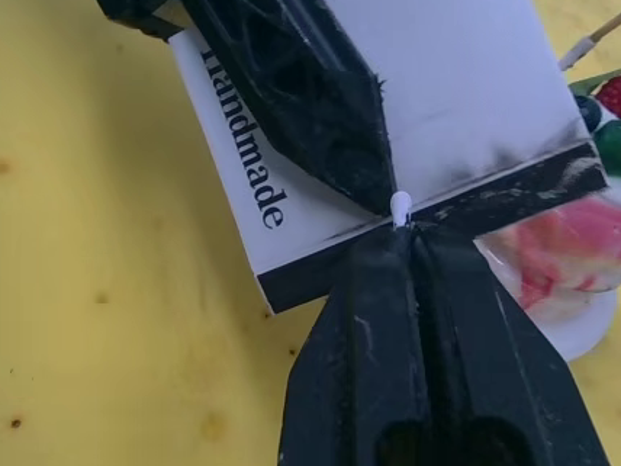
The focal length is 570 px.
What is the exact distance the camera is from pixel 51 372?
0.171 metres

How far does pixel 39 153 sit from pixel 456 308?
0.175 meters

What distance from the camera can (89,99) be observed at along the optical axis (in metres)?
0.217

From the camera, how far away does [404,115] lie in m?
0.126

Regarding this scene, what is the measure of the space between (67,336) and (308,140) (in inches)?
4.01

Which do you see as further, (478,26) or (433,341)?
(478,26)

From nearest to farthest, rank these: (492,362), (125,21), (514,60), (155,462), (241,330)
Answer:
1. (492,362)
2. (514,60)
3. (125,21)
4. (155,462)
5. (241,330)

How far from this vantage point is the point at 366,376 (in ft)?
0.208

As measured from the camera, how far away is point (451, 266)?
79 mm

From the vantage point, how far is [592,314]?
22.5 cm

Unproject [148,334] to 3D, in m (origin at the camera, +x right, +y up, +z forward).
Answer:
(-0.050, -0.031, 0.184)

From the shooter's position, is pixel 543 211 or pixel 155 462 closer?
pixel 543 211

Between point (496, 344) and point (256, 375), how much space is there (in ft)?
0.432

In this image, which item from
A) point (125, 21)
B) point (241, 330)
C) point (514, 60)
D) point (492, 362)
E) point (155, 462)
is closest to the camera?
point (492, 362)

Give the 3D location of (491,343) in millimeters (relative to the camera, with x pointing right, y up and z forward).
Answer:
(21, -13, 67)

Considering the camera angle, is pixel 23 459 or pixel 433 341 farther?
pixel 23 459

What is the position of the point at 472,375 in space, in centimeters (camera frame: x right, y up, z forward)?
(1.8, -1.6, 6.3)

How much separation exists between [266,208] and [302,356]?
2.89 inches

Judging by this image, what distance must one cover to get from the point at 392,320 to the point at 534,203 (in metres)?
0.067

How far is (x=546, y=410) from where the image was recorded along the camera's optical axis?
0.061 meters

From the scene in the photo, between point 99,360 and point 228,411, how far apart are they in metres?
0.041

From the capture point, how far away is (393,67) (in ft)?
0.411

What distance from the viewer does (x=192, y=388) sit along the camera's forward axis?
18.0 cm
